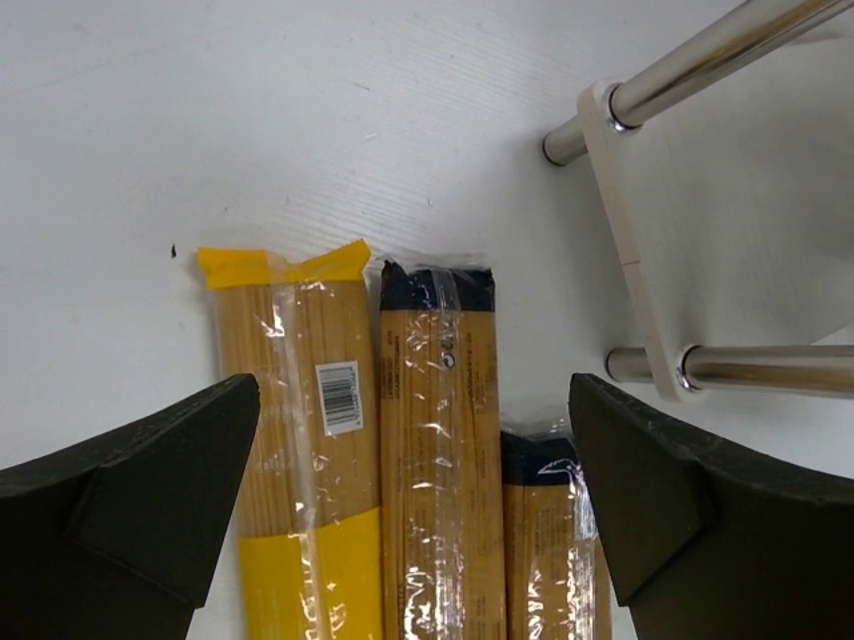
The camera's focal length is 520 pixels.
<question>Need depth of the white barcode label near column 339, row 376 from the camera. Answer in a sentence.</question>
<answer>I'd say 28.3 centimeters.</answer>
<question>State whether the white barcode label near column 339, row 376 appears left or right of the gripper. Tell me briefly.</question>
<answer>From what I can see, left.</answer>
